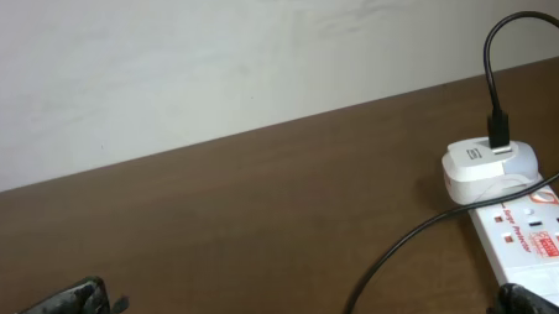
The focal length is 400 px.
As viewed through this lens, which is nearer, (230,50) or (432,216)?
(432,216)

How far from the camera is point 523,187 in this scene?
30.2 cm

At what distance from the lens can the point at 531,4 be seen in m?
0.528

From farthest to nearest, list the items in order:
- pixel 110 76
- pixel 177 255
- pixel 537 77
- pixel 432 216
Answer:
1. pixel 110 76
2. pixel 537 77
3. pixel 177 255
4. pixel 432 216

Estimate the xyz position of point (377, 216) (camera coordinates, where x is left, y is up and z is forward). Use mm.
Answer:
(-94, -57, 377)

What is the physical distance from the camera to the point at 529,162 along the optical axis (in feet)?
0.984

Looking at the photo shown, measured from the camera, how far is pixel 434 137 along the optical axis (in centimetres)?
46.7

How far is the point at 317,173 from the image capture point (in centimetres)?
47.5

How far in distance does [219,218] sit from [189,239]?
0.039 m

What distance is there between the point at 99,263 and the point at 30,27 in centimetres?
36.5

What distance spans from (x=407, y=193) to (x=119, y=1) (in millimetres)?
460

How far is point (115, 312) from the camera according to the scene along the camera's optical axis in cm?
35.2

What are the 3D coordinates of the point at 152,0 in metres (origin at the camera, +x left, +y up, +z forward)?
(0.173, 0.215, 0.560)

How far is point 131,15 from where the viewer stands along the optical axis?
0.571 m

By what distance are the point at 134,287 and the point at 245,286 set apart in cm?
12.0

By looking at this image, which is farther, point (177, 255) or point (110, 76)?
point (110, 76)

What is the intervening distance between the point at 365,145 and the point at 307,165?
7.7cm

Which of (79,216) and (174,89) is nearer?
(79,216)

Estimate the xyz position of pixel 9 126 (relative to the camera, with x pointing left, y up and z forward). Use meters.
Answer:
(0.428, 0.048, 0.661)

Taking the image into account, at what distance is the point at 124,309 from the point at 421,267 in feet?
0.834

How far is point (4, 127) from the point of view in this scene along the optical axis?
663 mm

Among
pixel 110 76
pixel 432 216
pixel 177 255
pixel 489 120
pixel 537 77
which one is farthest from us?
pixel 110 76

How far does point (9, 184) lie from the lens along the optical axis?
2.341ft
